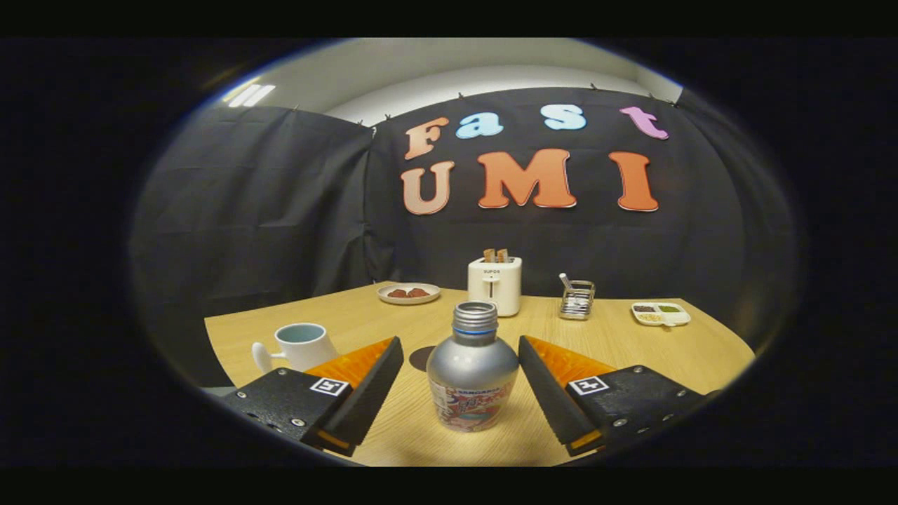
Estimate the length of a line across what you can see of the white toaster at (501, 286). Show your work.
Actual size ~ 12.9 cm
Edge pixels: (468, 285), (520, 287)
Apparent size = sqrt((520 - 468)**2 + (287 - 285)**2) = 52 px
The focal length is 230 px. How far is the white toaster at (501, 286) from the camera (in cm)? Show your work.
Distance from the camera = focal length * actual size / apparent size = 230 * 12.9 / 52 = 57.1 cm
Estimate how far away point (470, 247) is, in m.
0.952
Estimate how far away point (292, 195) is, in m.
0.776
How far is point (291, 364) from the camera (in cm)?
20.7
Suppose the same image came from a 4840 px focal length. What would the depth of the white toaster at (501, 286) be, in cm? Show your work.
Distance from the camera = focal length * actual size / apparent size = 4840 * 12.9 / 52 = 1200.7 cm
